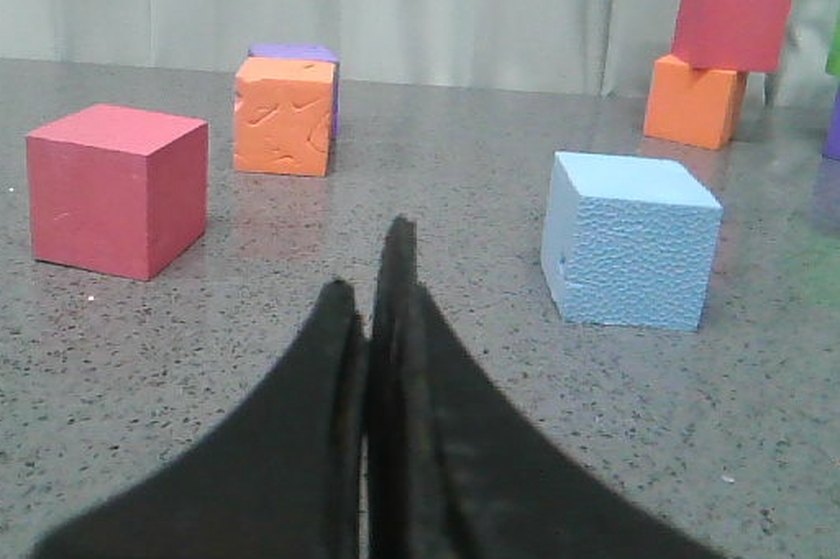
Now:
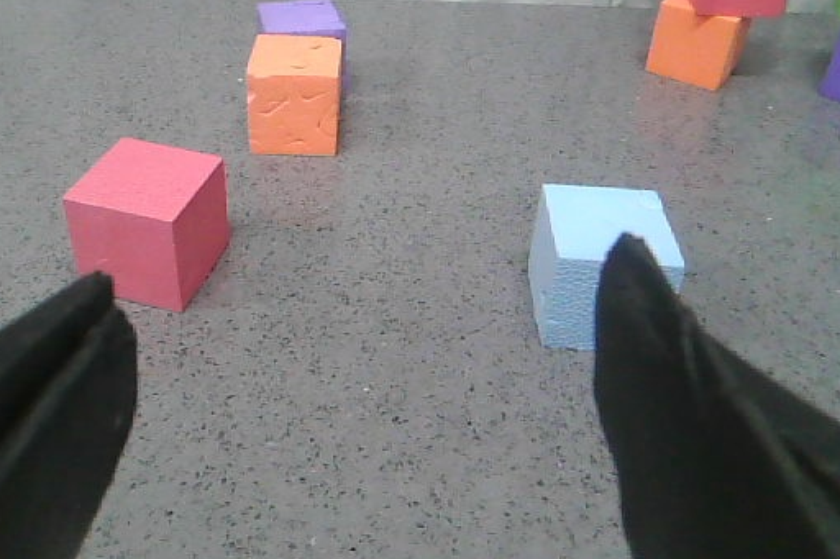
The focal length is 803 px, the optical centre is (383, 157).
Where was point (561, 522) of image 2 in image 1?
[607, 469]
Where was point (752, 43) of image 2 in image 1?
[746, 121]
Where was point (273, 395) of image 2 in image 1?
[250, 349]
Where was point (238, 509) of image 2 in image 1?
hidden
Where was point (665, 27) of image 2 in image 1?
[660, 85]
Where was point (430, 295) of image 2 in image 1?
[432, 278]
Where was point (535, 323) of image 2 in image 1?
[553, 301]
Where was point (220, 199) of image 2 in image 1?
[201, 171]
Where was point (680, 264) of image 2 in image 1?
[716, 206]
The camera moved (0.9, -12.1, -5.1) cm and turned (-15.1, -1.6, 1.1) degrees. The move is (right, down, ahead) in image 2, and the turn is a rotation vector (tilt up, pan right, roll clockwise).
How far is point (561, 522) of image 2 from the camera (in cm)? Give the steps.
Same point in image 1: (607, 469)
Lens distortion: small
With the camera's turn undone = (607, 469) rotated by (15.1, 1.6, -1.1) degrees = (620, 241)
Parallax in y = 241 - 522 = -281 px
Pixels from centre = 241 - 157 = 84 px
Depth = (focal length * move down - pixels from centre * move ahead) / parallax = (803 * (-12.1) - 84 * (-5.1)) / (-281) = (-9716.3 - (-428.4)) / (-281) = -9287.9 / (-281) = 33.1 cm
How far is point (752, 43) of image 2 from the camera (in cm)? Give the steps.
Same point in image 1: (746, 121)
Lens distortion: small
With the camera's turn undone = (746, 121) rotated by (15.1, 1.6, -1.1) degrees = (790, -109)
Parallax in y = -109 - 43 = -152 px
Pixels from centre = -109 - 157 = -266 px
Depth = (focal length * move down - pixels from centre * move ahead) / parallax = (803 * (-12.1) - (-266) * (-5.1)) / (-152) = (-9716.3 - 1356.6) / (-152) = -11072.9 / (-152) = 72.8 cm
